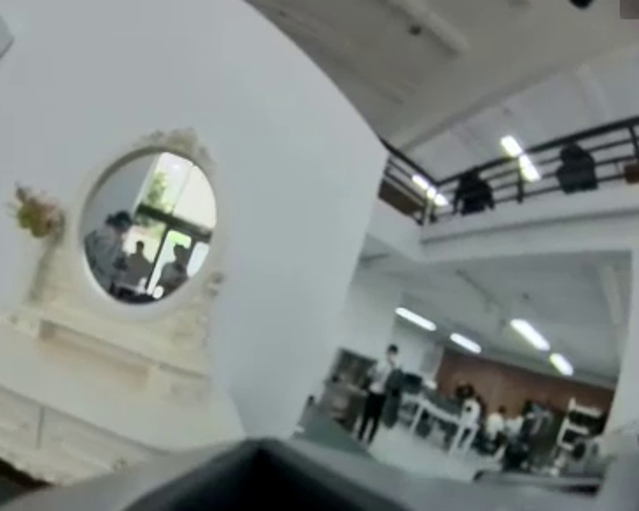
Question: For this image, determine the depth of the spot at 315,308. (Unit: cm) Leave out the unit.
Answer: 105.1

Question: For this image, determine the depth of the dressing table near 46,398. (Unit: cm) Leave out the unit.
Answer: 30.8

Question: For this image, determine the depth of the spot at 56,308. (Unit: cm) Leave out the unit.
Answer: 57.8

Question: For this image, determine the depth of the spot at 67,471. (Unit: cm) Leave out the unit.
Answer: 27.5

Question: For this image, determine the depth of the spot at 293,377. (Unit: cm) Leave out the unit.
Answer: 97.4

Question: For this image, determine the depth of the spot at 373,90. (Unit: cm) Leave out the unit.
Answer: 487.0

Question: For this image, determine the depth of the spot at 308,391. (Unit: cm) Leave out the unit.
Answer: 100.2

